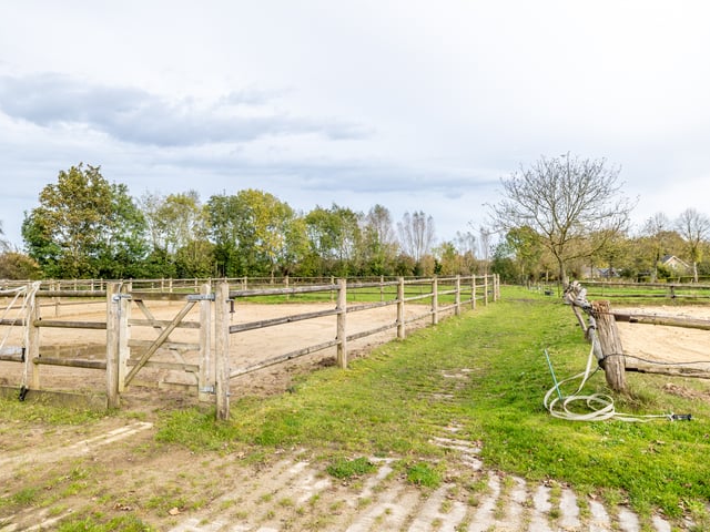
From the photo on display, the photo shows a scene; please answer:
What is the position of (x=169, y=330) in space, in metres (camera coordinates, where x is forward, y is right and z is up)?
(4.47, -1.95, -0.68)

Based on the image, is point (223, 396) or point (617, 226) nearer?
point (223, 396)

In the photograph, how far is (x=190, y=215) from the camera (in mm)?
40449

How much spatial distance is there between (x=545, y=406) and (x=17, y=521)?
4318 mm

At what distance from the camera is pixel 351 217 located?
49.8 meters

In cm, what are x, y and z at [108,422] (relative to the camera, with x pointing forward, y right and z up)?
(426, -248, -158)

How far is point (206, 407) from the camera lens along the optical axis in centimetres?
452

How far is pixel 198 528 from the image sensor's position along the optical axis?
2.44m

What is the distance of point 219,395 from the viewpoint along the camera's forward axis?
4.18m

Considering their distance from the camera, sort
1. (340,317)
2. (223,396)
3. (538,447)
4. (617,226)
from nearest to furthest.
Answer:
(538,447)
(223,396)
(340,317)
(617,226)

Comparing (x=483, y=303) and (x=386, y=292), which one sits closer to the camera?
(x=483, y=303)

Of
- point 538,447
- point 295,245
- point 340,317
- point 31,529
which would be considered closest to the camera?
point 31,529

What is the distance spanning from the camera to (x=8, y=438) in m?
3.87

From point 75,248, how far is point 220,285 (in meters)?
35.8

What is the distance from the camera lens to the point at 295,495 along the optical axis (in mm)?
2806

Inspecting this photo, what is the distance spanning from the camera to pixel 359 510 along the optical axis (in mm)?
2622

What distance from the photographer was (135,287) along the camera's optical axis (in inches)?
1180

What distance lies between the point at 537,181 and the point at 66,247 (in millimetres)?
33704

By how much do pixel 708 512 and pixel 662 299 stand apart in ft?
62.1

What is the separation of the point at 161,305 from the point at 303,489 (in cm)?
2309

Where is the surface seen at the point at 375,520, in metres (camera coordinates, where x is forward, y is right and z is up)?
(2.51, 0.12, -1.48)

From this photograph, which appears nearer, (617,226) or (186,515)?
(186,515)

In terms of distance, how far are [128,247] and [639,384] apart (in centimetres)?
3852
